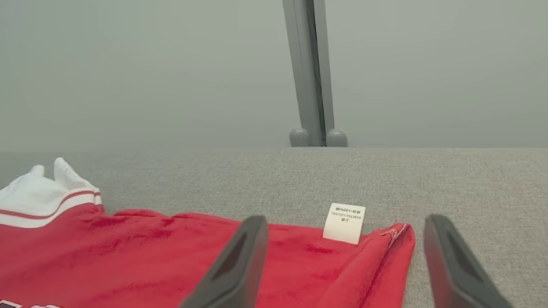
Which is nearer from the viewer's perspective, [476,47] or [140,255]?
[140,255]

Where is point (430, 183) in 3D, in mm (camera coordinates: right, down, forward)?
(136, 25, 322)

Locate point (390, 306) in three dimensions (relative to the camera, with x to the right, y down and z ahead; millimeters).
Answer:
(63, 84, 201)

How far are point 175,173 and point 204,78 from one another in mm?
402

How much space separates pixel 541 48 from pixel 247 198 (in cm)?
53.2

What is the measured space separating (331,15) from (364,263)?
520 millimetres

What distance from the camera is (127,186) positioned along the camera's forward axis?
0.397 meters

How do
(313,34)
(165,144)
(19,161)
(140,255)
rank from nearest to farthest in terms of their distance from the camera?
(140,255), (19,161), (313,34), (165,144)

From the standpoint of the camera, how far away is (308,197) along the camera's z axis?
1.074ft

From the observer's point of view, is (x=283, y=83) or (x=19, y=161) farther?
(x=283, y=83)

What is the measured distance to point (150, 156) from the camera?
46.7 cm

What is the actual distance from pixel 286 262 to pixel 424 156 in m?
0.202

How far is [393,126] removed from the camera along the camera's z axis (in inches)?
27.71

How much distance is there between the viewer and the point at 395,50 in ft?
2.090

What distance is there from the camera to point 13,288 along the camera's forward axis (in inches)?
11.01

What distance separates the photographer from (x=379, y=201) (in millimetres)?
309

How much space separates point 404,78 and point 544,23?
0.742 ft

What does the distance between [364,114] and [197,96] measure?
326 mm

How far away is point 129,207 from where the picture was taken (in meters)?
0.356

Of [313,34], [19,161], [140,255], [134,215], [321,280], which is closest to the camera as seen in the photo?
[321,280]

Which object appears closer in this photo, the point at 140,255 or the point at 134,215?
the point at 140,255

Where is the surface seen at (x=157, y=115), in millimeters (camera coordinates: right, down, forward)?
(-233, -75, 845)

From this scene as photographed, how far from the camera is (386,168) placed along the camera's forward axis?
1.175 ft
